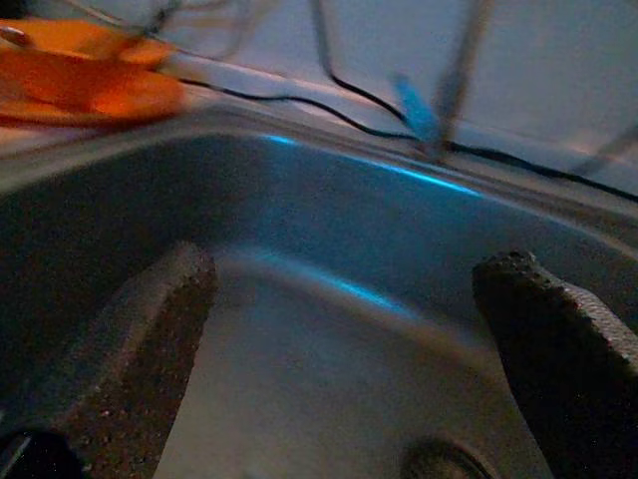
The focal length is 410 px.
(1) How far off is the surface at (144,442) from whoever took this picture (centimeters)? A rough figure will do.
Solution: 6 cm
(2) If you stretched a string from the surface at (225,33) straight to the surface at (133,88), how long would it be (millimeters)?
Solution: 154 mm
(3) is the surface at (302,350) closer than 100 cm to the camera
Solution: yes
